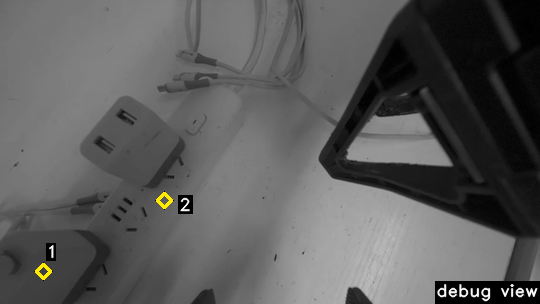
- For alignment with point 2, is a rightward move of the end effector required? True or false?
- false
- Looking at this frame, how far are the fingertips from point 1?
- ~0.124 m
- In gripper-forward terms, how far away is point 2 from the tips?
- ~0.072 m
